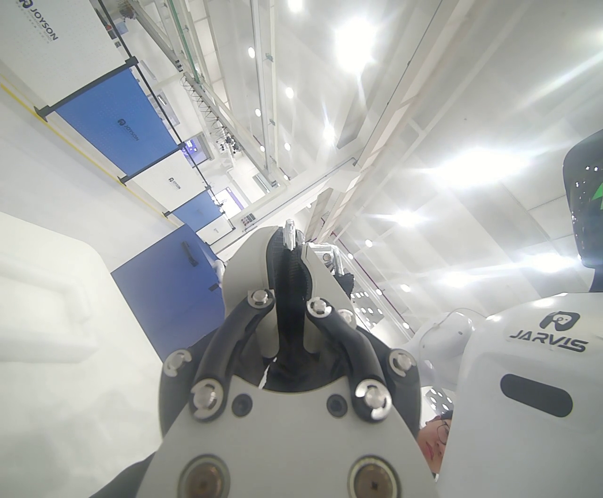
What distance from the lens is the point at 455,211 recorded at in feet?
12.658

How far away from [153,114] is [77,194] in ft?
4.216

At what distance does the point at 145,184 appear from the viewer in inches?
132.50

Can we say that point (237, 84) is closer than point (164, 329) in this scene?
No

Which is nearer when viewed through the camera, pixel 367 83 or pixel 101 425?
pixel 101 425

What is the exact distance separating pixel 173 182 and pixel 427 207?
4.677 meters

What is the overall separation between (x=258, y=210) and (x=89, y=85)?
341.8cm

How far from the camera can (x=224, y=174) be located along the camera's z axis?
6.473m

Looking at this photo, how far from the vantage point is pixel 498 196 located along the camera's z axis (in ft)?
10.563

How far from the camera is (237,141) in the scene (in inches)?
263.84

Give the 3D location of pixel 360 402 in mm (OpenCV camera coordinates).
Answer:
(20, 45, 65)

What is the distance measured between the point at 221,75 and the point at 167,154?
460.9cm

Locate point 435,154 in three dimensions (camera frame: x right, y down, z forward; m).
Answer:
(2.296, -1.517, 3.509)

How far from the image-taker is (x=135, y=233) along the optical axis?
275.7 cm

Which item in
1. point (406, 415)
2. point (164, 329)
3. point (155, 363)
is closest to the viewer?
point (406, 415)

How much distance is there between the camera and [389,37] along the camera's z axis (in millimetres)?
2750

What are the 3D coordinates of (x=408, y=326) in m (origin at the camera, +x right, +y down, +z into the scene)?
(3.615, 2.390, 6.880)

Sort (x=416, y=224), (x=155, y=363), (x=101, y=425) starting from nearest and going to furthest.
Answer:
(x=101, y=425) < (x=155, y=363) < (x=416, y=224)

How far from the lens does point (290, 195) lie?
188.71 inches

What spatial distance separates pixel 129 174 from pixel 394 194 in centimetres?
492.4

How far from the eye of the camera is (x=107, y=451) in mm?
290

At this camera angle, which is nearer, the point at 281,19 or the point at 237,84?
the point at 281,19

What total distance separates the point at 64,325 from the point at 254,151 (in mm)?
7086
